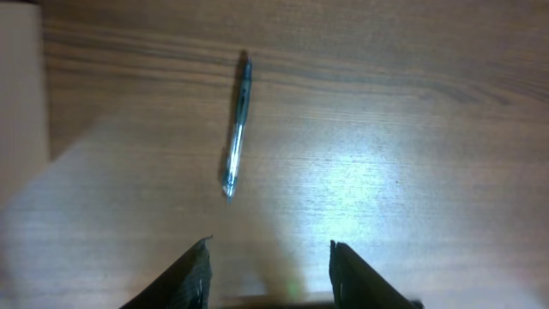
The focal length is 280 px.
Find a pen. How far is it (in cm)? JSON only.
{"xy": [243, 101], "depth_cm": 24.3}
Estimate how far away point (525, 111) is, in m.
0.293
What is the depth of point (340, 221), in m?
0.329
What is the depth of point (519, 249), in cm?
39.8
